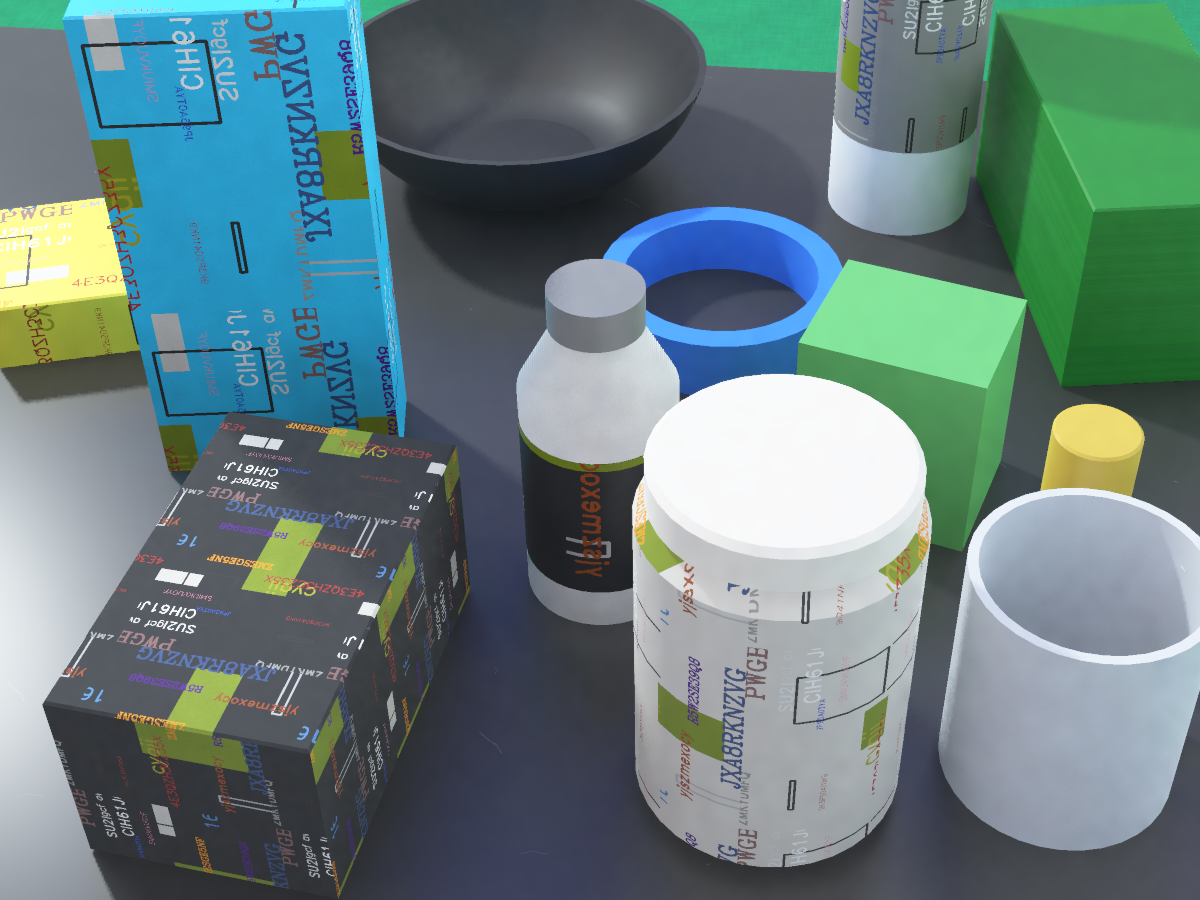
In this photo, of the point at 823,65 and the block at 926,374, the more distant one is the point at 823,65.
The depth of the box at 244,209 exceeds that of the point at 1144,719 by 9.8 centimeters.
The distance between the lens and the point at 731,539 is 43.1 centimeters.
